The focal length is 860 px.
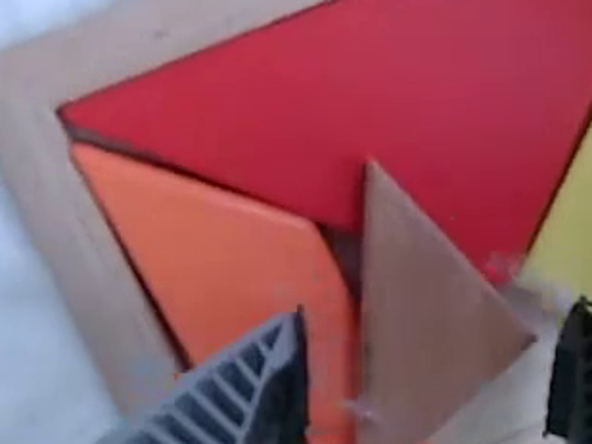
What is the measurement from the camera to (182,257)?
127 millimetres

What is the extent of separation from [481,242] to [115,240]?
53mm

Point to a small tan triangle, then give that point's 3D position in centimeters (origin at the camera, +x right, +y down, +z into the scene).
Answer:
(424, 326), at (1.9, 1.5, 12.7)

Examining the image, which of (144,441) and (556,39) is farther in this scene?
(556,39)

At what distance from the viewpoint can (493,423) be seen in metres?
0.140

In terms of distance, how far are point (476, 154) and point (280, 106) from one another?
0.095 ft

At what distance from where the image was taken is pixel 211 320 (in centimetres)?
13.0

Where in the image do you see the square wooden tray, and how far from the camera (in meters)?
(14, 142), 0.126 meters

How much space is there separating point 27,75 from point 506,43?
0.067m

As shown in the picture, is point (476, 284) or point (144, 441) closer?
point (144, 441)

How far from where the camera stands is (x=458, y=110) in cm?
12.2

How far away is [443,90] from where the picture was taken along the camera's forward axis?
0.122 meters

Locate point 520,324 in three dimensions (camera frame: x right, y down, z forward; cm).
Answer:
(3.3, 1.5, 12.5)

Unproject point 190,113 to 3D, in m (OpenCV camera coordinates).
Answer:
(-0.015, -0.015, 0.122)

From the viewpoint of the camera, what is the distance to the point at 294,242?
0.127 metres

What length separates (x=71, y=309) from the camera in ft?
0.435

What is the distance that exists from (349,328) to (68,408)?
4.5 cm

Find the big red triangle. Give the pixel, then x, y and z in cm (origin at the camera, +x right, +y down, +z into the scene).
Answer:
(456,94), at (2.3, -1.8, 12.2)

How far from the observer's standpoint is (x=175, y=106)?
0.122m

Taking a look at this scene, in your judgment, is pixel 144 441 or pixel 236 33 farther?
pixel 236 33
